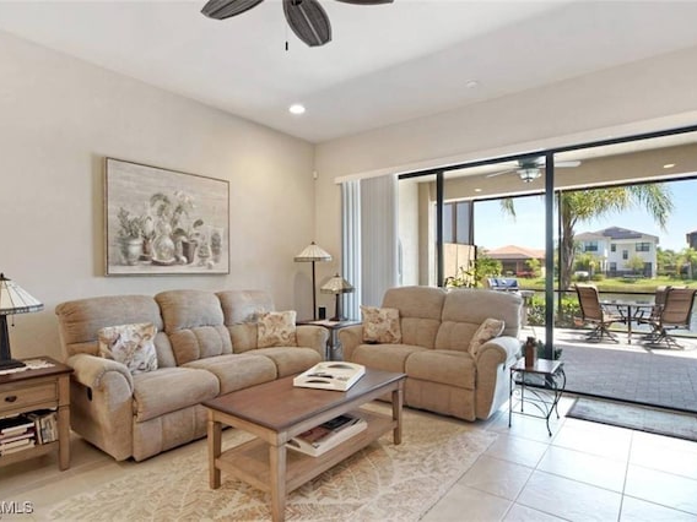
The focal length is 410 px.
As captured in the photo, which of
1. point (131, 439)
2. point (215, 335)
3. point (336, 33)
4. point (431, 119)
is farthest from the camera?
point (431, 119)

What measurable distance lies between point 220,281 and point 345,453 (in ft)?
8.69

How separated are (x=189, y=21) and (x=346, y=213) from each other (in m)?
3.00

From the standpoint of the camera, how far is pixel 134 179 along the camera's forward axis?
3665mm

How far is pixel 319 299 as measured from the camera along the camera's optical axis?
563 cm

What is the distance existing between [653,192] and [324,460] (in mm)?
3919

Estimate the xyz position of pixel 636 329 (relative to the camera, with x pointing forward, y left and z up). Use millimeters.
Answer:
(4421, -3085, -732)

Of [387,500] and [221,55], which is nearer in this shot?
[387,500]

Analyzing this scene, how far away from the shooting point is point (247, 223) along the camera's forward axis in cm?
478

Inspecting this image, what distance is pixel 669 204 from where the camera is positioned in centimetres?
383

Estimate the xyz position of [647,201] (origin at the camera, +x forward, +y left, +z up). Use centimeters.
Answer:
(401, -290, 58)

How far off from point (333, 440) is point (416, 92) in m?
3.34

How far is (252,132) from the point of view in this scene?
15.9 feet

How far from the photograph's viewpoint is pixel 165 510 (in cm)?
207

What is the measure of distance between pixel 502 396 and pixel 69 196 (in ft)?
13.1

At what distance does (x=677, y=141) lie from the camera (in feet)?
11.9

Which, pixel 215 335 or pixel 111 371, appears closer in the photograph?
pixel 111 371

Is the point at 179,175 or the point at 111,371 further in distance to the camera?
the point at 179,175

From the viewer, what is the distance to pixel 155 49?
320cm

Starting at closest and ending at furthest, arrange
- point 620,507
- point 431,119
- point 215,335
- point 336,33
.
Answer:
point 620,507 → point 336,33 → point 215,335 → point 431,119

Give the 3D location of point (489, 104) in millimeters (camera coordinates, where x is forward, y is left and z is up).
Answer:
(4292, -1472, 1643)

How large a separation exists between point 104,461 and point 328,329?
2314 mm

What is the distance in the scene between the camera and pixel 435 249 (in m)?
4.96
